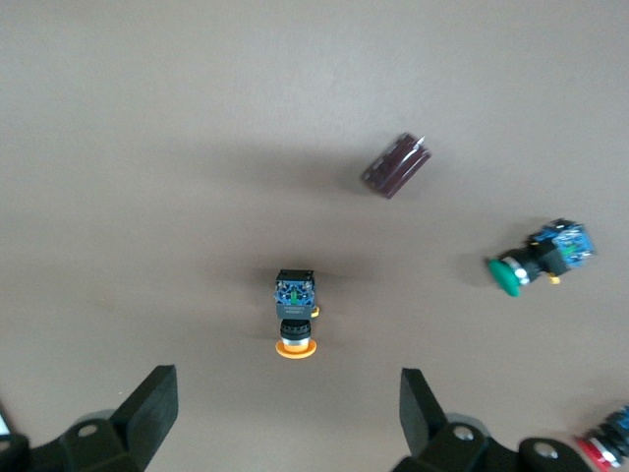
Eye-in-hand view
The 3D distance between the point at [45, 195] and the green-capped button at [539, 258] comes to 46 centimetres.
The 3D distance between the point at [236, 130] and the point at [391, 200] comes to 15 centimetres.
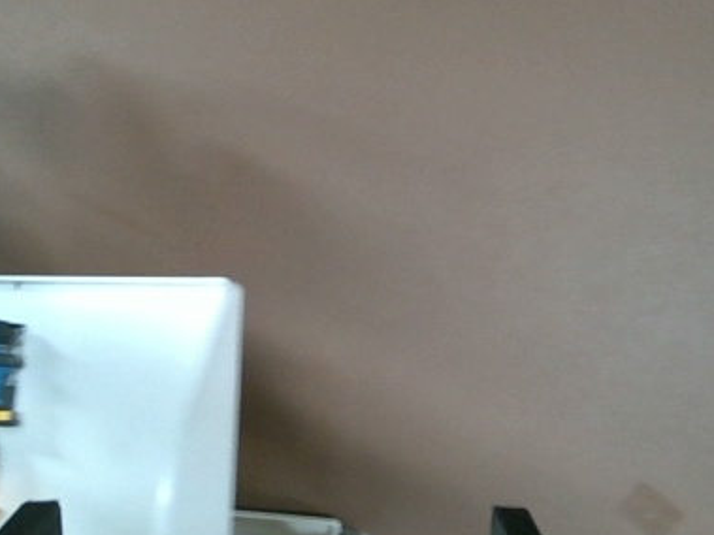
The 3D distance between the drawer wall at [194, 445] and the point at [603, 323] comes to 29 centimetres.
The 3D distance between the point at [315, 272] and the point at [434, 466] comes to 15 centimetres.
